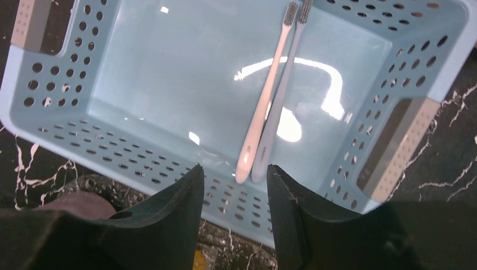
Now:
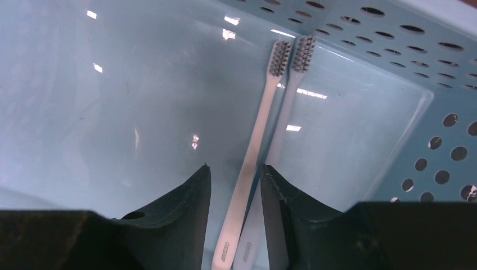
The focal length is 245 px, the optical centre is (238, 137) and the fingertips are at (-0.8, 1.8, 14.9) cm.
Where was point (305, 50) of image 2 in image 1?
[306, 8]
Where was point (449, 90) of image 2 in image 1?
[400, 38]
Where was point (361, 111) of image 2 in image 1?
[344, 54]
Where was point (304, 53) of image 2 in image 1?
[305, 10]
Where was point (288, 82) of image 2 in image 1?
[295, 31]
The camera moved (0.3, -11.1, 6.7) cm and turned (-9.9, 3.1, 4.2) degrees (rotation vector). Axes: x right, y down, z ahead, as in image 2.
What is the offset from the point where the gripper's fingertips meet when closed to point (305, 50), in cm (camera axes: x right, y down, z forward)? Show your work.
In image 1: (306, 8)
Lens distortion: small
Without the rotation = (306, 8) rotated by (9.9, -3.1, -4.2) degrees = (287, -55)
Disparity in y = -55 - 50 = -105 px
Pixels from centre = -55 - 137 = -192 px
Depth = (focal length * move down - pixels from centre * move ahead) / disparity = (245 * (-11.1) - (-192) * 6.7) / (-105) = (-2719.5 - (-1286.4)) / (-105) = -1433.1 / (-105) = 13.6 cm
Right of the camera = (x - centre x) * depth / focal length = (305 - 238) * 13.6 / 245 = 3.7 cm
Down from the camera = (y - centre y) * depth / focal length = (50 - 137) * 13.6 / 245 = -4.8 cm
From the fingertips = (right, down, depth) - fingertips = (3.7, -4.8, 13.6) - (-0.8, 1.8, 14.9) = (4.5, -6.6, -1.3) cm
Between the fingers? no
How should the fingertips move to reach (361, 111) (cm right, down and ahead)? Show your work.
In image 1: (344, 54)
Lens distortion: small
Without the rotation = (344, 54) rotated by (9.9, -3.1, -4.2) degrees = (328, -2)
Disparity in y = -2 - 111 = -113 px
Pixels from centre = -2 - 137 = -139 px
Depth = (focal length * move down - pixels from centre * move ahead) / disparity = (245 * (-11.1) - (-139) * 6.7) / (-113) = (-2719.5 - (-931.3)) / (-113) = -1788.2 / (-113) = 15.8 cm
Right of the camera = (x - centre x) * depth / focal length = (361 - 238) * 15.8 / 245 = 7.9 cm
Down from the camera = (y - centre y) * depth / focal length = (111 - 137) * 15.8 / 245 = -1.7 cm
From the fingertips = (right, down, depth) - fingertips = (7.9, -1.7, 15.8) - (-0.8, 1.8, 14.9) = (8.7, -3.5, 0.9) cm
Between the fingers? no
